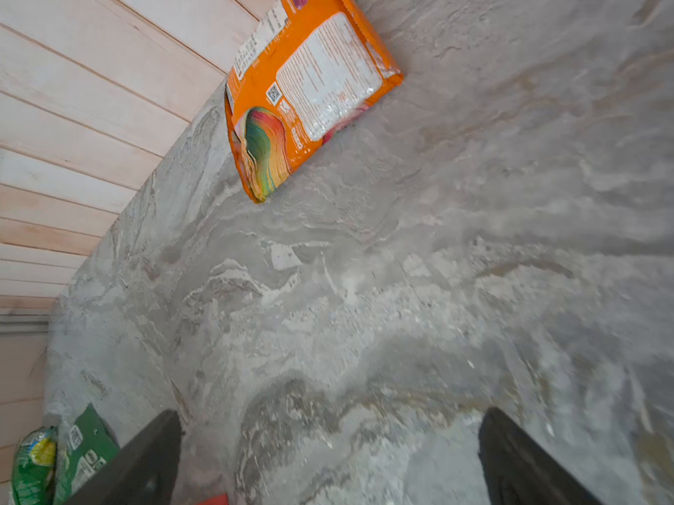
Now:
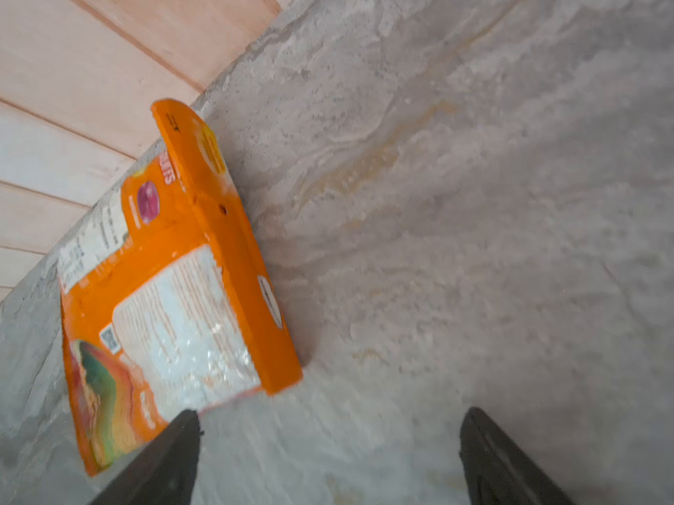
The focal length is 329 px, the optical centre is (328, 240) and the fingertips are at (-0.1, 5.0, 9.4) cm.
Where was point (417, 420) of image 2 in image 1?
[480, 68]
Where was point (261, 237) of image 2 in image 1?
[370, 21]
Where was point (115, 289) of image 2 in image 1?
[278, 58]
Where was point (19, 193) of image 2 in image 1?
[188, 54]
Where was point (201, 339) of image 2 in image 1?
[338, 68]
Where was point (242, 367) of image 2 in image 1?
[364, 80]
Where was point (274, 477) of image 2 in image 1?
[384, 151]
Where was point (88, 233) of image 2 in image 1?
[259, 29]
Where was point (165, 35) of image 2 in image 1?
out of view
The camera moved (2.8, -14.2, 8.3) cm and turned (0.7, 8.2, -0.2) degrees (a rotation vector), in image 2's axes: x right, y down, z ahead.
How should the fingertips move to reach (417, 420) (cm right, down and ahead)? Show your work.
In image 1: (480, 68)
Lens distortion: small, but non-square pixels can throw off triangulation
Depth ≈ 10.9 cm
Right of the camera ≈ 3.0 cm
Down from the camera ≈ 5.6 cm
From the fingertips = (right, down, depth) − fingertips = (3.0, 5.6, 10.9) − (-0.1, 5.0, 9.4) = (3.1, 0.6, 1.5) cm
Would the fingertips close on that exact spot? maybe
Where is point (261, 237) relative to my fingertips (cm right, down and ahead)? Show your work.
In image 1: (370, 21)
Lens distortion: small, but non-square pixels can throw off triangulation
Depth ≈ 15.9 cm
Right of the camera = (x − centre x) × depth / focal length = (261 − 328) × 15.9 / 329 = -3.2 cm
Down from the camera = (y − centre y) × depth / focal length = (237 − 240) × 15.9 / 329 = -0.1 cm
From the fingertips = (right, down, depth) − fingertips = (-3.2, -0.1, 15.9) − (-0.1, 5.0, 9.4) = (-3.1, -5.1, 6.5) cm
Would the fingertips close on that exact spot? no
